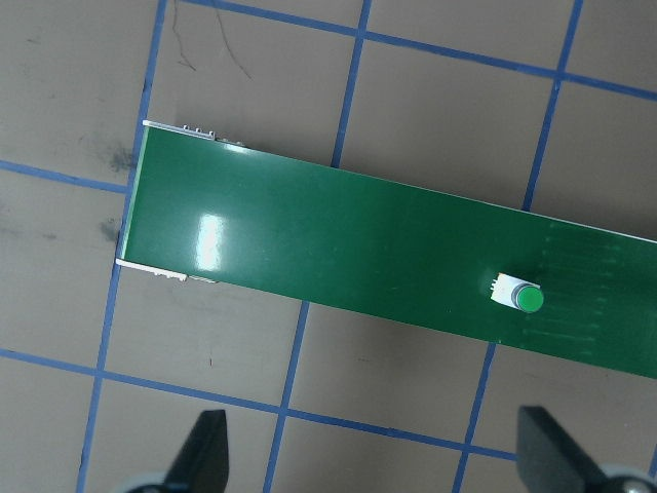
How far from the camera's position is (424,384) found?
1.981ft

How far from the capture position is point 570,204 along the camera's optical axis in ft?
1.921

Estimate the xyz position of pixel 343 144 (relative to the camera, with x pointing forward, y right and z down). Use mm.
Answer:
(583, 11, -122)

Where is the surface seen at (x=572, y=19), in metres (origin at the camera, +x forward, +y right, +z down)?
(0.569, 0.287, -0.271)

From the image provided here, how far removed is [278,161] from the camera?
0.515m

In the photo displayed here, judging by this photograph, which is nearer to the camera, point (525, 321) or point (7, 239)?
point (525, 321)

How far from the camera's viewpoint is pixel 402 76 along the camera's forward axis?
0.576 metres

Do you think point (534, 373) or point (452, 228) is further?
point (534, 373)

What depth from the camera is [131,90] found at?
580mm

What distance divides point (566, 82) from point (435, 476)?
1.705 ft

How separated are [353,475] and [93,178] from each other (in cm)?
50.0

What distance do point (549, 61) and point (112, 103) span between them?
0.535 meters

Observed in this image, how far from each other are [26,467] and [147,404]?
0.186m

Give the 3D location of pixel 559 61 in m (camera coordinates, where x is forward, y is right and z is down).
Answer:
(0.573, 0.273, -0.221)

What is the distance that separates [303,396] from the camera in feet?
1.990

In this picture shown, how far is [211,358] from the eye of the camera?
0.604m

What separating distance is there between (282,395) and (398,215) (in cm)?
27.8

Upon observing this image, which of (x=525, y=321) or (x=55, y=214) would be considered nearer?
(x=525, y=321)

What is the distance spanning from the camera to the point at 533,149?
58.1 centimetres

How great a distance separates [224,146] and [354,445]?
404 millimetres

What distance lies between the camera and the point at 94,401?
0.610m
